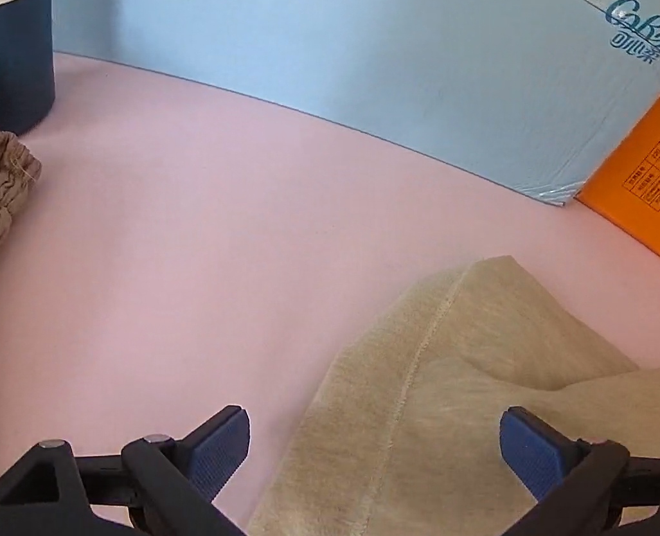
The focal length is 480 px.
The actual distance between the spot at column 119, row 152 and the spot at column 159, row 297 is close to 92 mm.
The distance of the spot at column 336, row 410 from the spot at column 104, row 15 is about 263 mm.
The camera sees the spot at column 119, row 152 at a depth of 228 mm.
